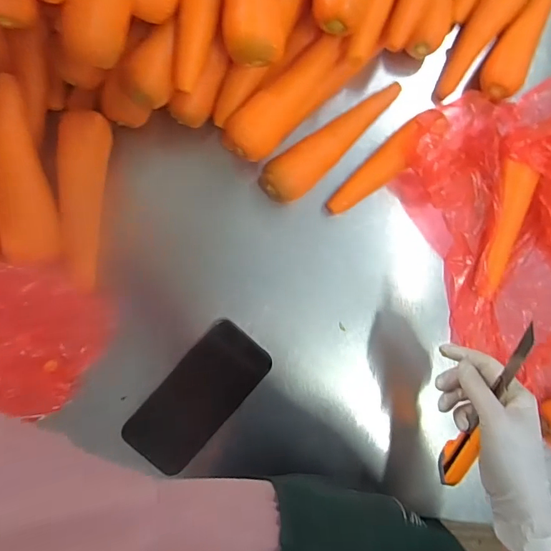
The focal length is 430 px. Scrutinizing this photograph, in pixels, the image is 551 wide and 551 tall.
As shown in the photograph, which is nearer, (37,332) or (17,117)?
(17,117)

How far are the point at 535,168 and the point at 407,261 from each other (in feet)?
0.564

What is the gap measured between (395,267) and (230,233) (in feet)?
0.644

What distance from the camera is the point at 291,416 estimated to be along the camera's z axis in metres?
0.495

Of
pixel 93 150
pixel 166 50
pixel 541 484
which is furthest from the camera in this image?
pixel 93 150

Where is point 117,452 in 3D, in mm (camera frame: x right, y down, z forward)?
(-164, 185, 468)

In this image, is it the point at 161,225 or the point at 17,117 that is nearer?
the point at 17,117

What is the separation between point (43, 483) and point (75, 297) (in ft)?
1.027

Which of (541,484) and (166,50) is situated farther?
(166,50)

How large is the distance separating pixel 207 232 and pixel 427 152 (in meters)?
0.254

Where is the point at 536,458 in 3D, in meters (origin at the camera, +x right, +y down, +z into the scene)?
(0.209, 0.146, 0.336)

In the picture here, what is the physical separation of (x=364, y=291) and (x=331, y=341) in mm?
69

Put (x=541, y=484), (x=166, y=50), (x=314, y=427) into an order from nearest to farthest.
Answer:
(x=541, y=484)
(x=166, y=50)
(x=314, y=427)

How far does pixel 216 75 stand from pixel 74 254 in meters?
0.232

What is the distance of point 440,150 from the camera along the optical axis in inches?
17.41

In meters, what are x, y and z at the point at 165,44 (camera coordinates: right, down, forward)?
(-0.100, -0.211, 0.401)

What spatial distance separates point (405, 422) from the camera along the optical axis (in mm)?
499

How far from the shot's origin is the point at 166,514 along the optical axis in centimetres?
20.9

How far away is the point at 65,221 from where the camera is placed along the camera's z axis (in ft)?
1.488

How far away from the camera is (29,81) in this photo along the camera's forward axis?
42.1 centimetres

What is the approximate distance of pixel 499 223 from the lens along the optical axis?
48.1 cm

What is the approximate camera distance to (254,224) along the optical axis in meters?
0.497

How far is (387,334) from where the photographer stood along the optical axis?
504mm
